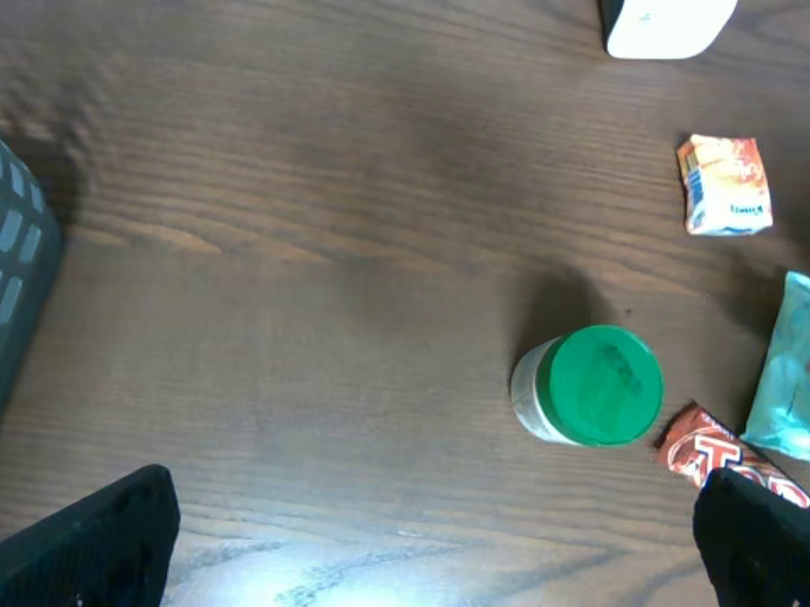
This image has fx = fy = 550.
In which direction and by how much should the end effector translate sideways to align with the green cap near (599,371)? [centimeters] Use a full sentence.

I need to move sideways to line up with the green cap near (599,371), and the move is 9.0 centimeters right.

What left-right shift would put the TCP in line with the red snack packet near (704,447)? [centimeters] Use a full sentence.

The lateral move that lines the hand up with the red snack packet near (704,447) is 18.0 centimeters right.

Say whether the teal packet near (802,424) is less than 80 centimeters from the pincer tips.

yep

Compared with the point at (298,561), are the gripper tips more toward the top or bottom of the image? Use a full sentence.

The gripper tips are nearer the top of the image than the point at (298,561).

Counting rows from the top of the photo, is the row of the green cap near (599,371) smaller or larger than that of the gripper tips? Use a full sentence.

The row number is smaller for the green cap near (599,371).

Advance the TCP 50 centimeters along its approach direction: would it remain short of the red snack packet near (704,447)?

nope

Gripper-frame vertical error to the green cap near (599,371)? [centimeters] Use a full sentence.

The up/down move of the end effector in its own frame that lines it up with the green cap near (599,371) is 9.0 centimeters down.

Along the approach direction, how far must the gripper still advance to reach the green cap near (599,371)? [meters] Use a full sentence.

Depth-wise, along the approach, the green cap near (599,371) lies in front of the fingers by 0.178 meters.

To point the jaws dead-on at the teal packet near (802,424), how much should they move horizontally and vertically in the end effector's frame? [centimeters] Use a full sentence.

The alignment correction needed for the teal packet near (802,424) in gripper coordinates is 24.6 centimeters right and 15.8 centimeters down.

